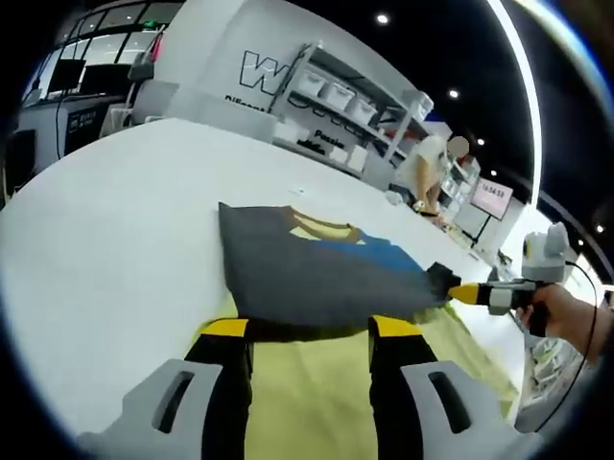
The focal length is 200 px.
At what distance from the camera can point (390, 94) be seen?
1972 millimetres

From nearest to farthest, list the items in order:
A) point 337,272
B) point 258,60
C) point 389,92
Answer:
point 337,272, point 258,60, point 389,92

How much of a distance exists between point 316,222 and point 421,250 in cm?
33.3

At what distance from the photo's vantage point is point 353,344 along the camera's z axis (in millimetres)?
139

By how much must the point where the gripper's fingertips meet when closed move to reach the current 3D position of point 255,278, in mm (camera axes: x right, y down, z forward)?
(-40, -13, 24)

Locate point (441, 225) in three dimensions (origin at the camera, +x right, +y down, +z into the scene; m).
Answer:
(0.981, -0.029, 1.310)

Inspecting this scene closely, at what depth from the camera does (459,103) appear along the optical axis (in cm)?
256.3

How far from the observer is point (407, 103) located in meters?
2.314

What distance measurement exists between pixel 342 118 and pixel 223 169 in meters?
2.322

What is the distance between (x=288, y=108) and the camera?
7.387 feet

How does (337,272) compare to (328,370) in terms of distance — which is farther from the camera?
(337,272)

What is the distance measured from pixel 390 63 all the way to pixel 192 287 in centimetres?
362.8

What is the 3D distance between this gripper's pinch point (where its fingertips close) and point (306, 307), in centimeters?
2.4

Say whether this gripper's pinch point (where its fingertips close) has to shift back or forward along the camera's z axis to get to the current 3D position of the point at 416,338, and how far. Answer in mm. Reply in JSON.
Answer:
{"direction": "back", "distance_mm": 46}

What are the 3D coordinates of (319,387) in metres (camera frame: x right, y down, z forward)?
(0.005, 0.097, 0.097)

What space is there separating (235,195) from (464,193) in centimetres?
518.9

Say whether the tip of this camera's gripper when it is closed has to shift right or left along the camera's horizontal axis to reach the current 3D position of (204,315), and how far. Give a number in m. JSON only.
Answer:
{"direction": "left", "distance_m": 0.066}

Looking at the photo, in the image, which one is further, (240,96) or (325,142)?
(325,142)

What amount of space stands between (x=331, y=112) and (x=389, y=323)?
8.296 feet

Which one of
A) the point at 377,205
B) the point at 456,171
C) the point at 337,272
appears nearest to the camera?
the point at 337,272

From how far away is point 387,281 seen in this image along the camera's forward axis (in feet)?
0.754

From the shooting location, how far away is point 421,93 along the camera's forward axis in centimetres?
209.8

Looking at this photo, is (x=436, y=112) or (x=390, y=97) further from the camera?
(x=436, y=112)

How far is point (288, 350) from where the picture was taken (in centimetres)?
11.4

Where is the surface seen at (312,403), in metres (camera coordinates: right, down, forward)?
(0.000, 0.101, 0.085)

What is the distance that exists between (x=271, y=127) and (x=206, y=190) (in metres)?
0.885

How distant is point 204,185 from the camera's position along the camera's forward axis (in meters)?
0.261
